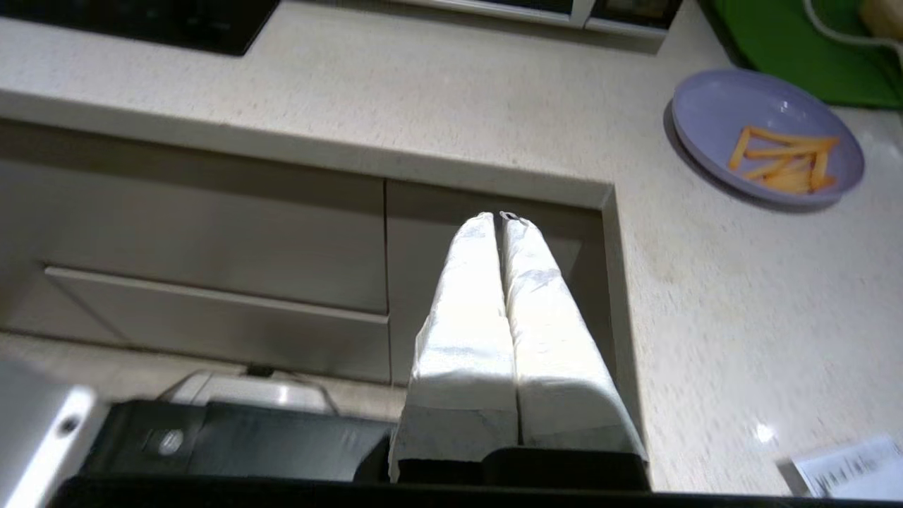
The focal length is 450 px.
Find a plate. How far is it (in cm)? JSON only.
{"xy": [725, 101], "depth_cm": 49.3}
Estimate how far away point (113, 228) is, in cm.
59.8
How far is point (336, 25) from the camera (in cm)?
52.0
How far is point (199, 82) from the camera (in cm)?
45.4
